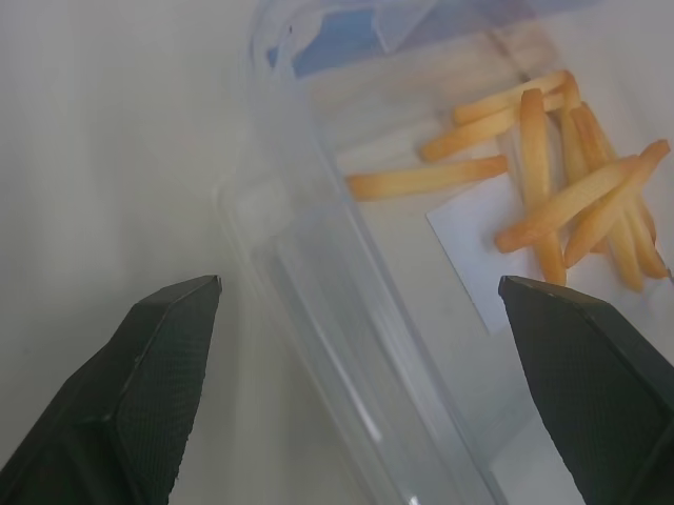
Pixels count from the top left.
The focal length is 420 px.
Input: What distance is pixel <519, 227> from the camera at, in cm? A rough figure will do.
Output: ~15 cm.
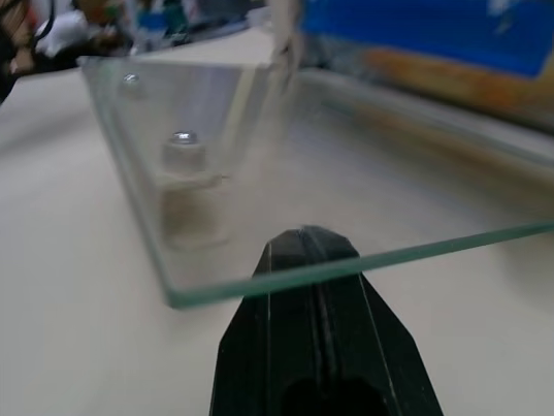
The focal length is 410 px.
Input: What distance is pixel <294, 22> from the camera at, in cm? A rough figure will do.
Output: ~29 cm.
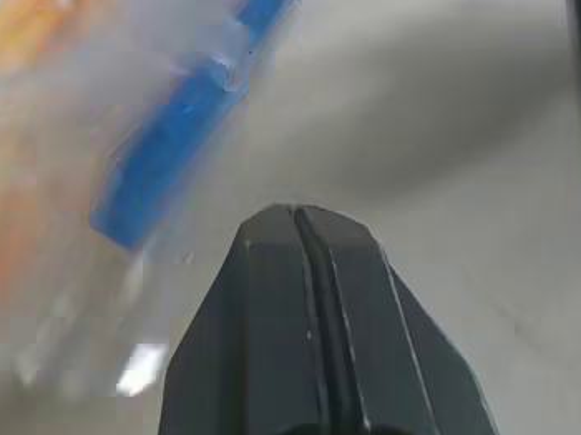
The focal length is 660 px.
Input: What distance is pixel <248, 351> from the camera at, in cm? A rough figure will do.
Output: ~6 cm.
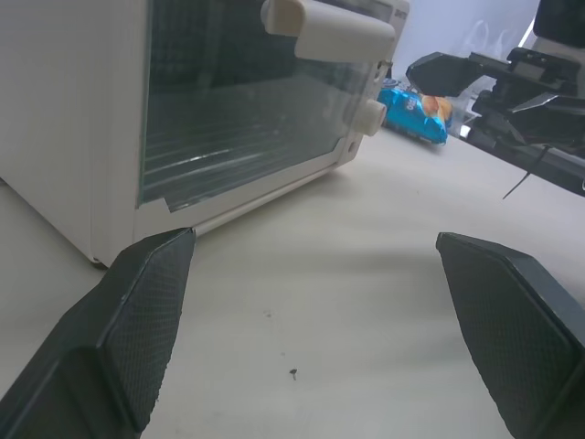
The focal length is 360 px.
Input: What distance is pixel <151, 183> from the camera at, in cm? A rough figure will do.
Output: ~18 cm.
